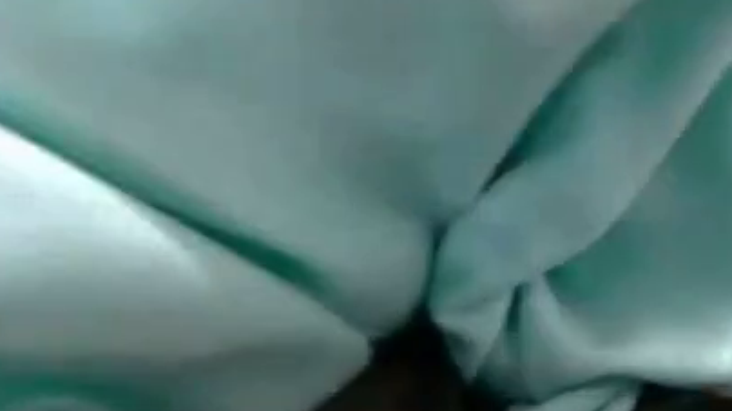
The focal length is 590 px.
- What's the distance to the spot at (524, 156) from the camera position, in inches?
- 2.7 in
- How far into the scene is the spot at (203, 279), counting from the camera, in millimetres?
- 64 mm
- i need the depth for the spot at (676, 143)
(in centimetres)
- 6.7 cm
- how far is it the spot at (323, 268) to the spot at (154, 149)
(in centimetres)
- 2.2 cm
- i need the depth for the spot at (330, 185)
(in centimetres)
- 6.9 cm
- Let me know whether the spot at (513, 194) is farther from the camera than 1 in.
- Yes
